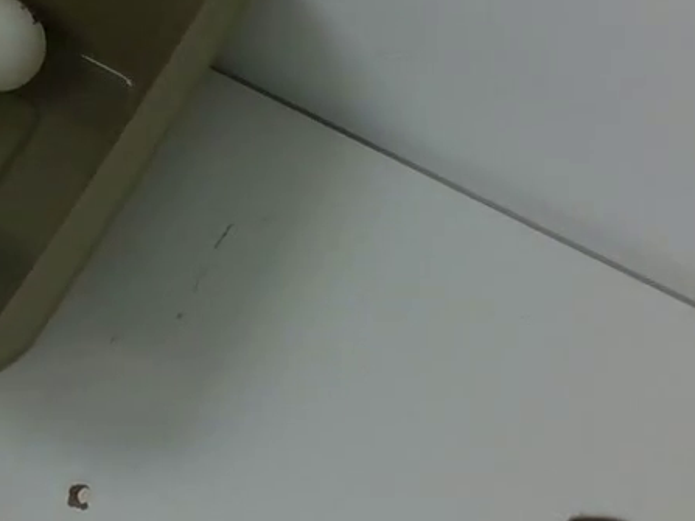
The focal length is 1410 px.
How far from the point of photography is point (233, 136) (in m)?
0.625

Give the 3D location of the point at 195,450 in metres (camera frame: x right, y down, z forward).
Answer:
(-0.060, 0.075, 0.552)

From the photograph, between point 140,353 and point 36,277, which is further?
point 140,353

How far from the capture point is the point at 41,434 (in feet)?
1.769

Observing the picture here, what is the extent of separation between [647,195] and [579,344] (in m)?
0.069

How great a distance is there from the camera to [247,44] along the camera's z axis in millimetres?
625

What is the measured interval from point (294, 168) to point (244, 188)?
0.025 m

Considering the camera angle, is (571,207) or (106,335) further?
(571,207)

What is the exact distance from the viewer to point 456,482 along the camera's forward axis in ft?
1.879

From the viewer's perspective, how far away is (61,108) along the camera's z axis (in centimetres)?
61.0

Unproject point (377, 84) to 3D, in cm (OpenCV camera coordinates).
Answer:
(1.3, -7.6, 61.3)

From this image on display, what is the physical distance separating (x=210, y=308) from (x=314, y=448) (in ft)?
0.238

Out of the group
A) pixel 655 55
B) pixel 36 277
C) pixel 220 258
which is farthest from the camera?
pixel 220 258

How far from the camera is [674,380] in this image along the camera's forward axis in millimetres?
619

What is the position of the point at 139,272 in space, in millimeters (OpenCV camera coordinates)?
(-87, 5, 582)

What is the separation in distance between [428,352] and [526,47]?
132 millimetres

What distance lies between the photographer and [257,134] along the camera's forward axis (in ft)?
2.060

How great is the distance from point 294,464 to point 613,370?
148mm

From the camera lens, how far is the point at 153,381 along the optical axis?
561mm

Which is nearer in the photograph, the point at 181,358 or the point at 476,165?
the point at 181,358

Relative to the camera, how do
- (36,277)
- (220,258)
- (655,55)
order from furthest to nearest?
(220,258) > (655,55) > (36,277)

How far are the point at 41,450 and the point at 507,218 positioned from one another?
23.3 centimetres

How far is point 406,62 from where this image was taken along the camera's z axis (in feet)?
1.951
